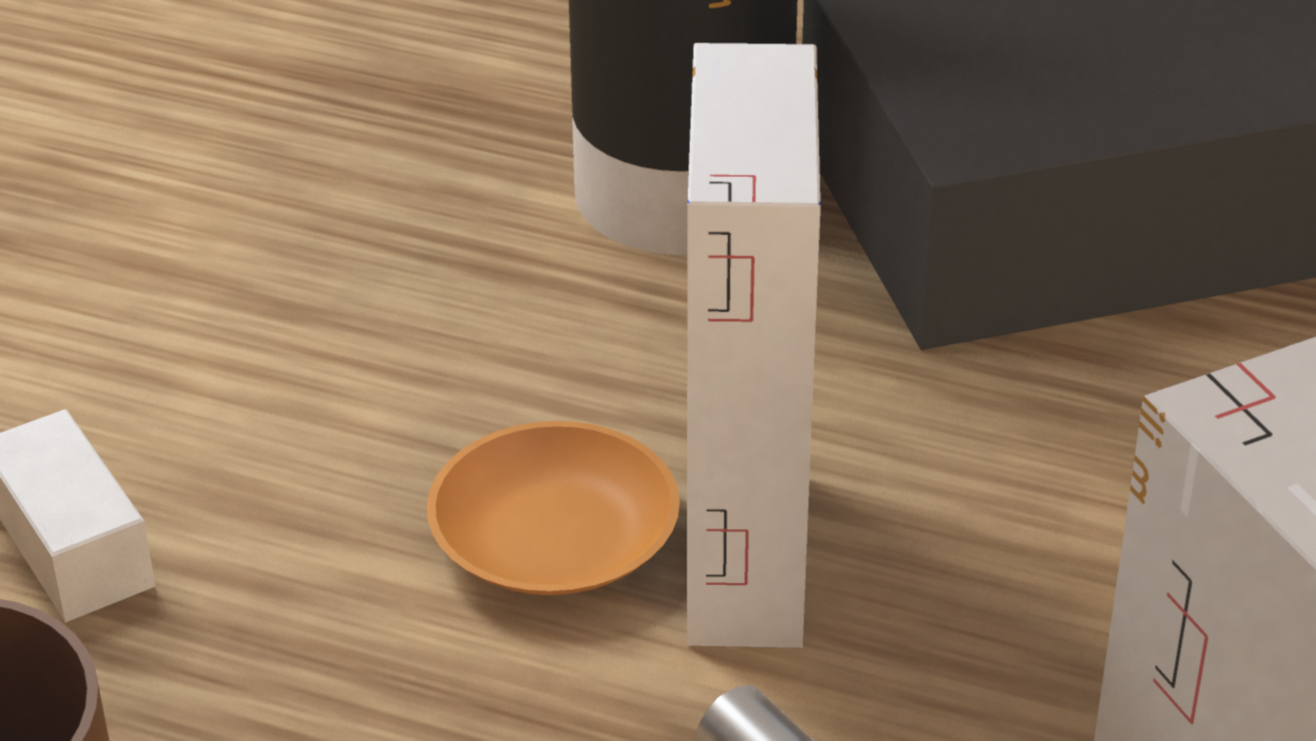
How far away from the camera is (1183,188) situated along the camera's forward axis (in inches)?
38.65

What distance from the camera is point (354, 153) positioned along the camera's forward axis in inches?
43.29

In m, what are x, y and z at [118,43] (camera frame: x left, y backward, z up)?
(0.237, -1.166, 0.143)

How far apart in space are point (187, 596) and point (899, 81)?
0.328m

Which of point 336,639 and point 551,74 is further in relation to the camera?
point 551,74

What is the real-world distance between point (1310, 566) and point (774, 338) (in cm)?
20.0

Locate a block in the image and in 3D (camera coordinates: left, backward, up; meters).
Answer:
[70, 517], at (0.195, -0.881, -0.049)

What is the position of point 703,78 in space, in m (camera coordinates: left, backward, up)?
(-0.014, -0.813, 0.089)

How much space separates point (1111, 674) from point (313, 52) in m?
0.539

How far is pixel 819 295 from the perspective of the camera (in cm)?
102.3

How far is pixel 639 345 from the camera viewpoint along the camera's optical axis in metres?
1.000

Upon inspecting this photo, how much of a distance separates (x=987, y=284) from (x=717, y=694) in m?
0.211

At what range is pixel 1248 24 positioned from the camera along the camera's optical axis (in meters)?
1.031

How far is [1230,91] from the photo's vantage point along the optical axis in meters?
0.995

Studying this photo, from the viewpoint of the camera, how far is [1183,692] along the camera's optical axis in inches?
28.46

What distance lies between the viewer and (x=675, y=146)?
39.82 inches

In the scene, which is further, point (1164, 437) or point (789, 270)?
point (789, 270)

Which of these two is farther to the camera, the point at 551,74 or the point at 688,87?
the point at 551,74
